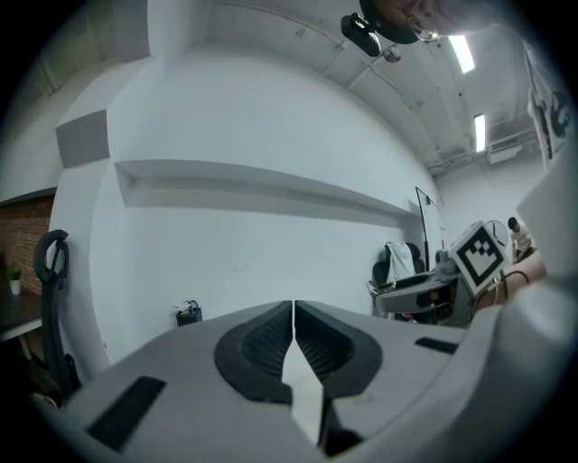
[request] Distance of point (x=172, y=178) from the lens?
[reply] 52.1 cm.
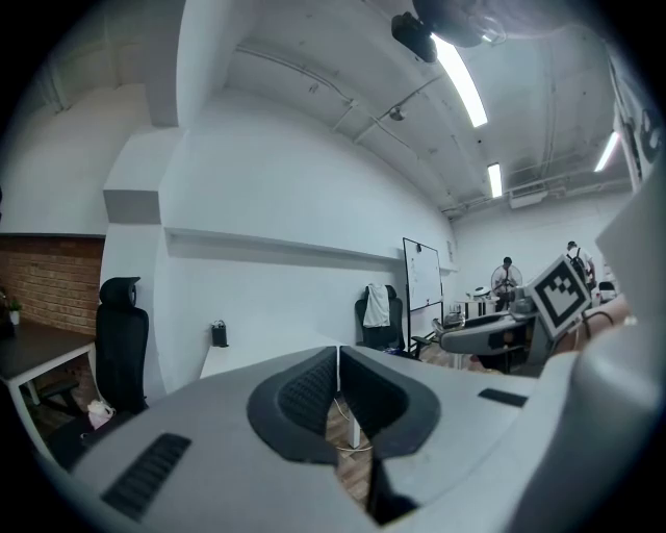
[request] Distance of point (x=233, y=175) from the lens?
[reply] 92.2 cm.
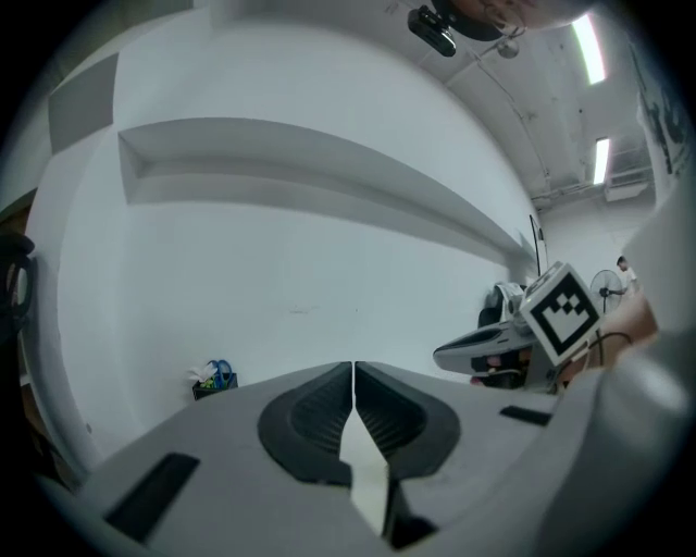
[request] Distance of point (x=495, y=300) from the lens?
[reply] 81.4 cm.
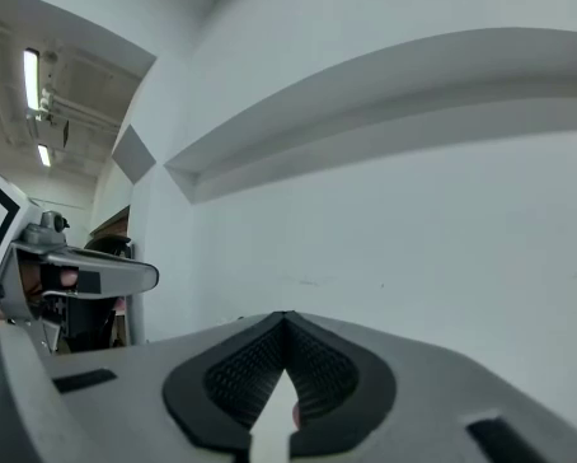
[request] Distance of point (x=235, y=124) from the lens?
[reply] 49.4 cm.
